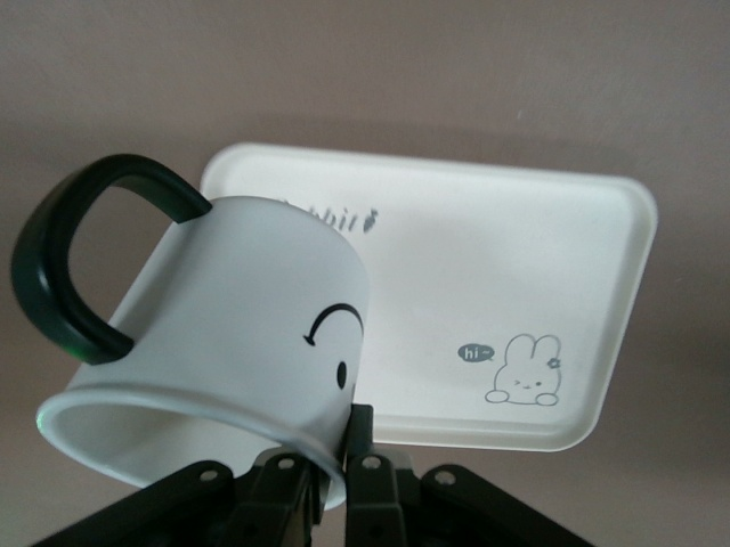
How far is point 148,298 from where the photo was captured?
0.129 m

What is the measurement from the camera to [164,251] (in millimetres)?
145

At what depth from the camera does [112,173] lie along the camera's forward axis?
121 millimetres

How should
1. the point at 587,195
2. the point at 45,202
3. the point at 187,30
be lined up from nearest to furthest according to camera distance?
the point at 45,202, the point at 187,30, the point at 587,195

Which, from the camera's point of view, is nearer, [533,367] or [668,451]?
[533,367]

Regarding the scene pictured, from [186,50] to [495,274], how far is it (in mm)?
251

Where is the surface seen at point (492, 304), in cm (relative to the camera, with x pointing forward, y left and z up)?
(32.6, -9.1, -2.0)

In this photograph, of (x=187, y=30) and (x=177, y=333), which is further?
(x=187, y=30)

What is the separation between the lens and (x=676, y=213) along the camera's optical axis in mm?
308

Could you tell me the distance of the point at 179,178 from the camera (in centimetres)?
14.3

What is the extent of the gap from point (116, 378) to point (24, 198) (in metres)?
0.267

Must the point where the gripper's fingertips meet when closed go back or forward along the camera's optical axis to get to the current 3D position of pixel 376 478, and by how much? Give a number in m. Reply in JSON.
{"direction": "back", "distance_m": 0.053}

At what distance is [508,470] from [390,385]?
0.439ft

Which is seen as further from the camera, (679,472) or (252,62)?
(679,472)

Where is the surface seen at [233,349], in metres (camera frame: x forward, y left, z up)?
(0.119, 0.036, -0.019)

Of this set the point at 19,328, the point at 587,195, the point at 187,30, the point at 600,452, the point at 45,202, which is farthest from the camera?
the point at 600,452

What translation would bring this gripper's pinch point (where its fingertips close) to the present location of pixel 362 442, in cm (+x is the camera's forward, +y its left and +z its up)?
(-3.1, -0.8, 1.3)

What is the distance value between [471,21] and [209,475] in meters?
0.280

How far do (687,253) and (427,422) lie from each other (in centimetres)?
23.1

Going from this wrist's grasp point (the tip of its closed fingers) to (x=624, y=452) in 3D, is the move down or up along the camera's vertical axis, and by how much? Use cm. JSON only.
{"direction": "down", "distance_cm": 8.7}

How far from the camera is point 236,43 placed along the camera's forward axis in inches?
10.65

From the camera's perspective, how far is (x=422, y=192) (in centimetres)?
29.9

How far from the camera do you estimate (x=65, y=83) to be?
10.87 inches

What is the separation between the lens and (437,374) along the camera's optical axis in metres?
0.345

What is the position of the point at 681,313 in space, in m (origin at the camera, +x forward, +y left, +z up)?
(0.333, -0.238, -0.027)

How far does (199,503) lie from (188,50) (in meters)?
0.267

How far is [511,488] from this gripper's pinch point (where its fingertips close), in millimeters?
285
